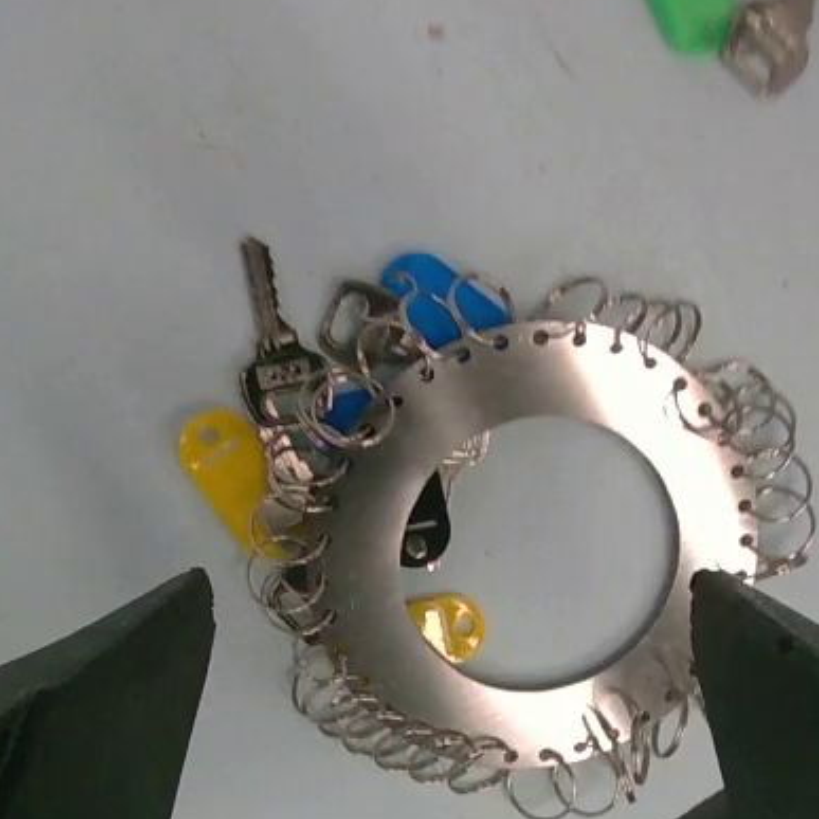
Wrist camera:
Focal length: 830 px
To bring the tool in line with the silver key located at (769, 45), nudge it right.
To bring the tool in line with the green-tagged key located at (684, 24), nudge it right.
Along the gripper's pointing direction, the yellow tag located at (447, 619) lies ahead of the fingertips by 2.1 inches.
